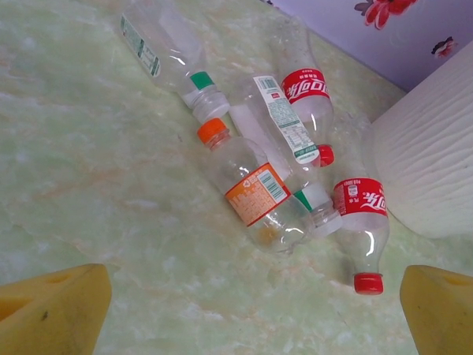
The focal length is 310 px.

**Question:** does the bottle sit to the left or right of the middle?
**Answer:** left

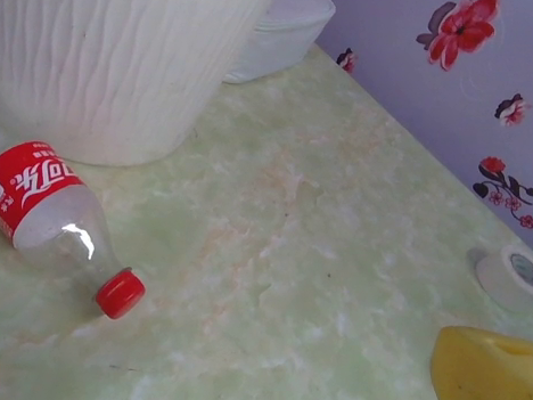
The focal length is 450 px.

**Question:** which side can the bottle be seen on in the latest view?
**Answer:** left

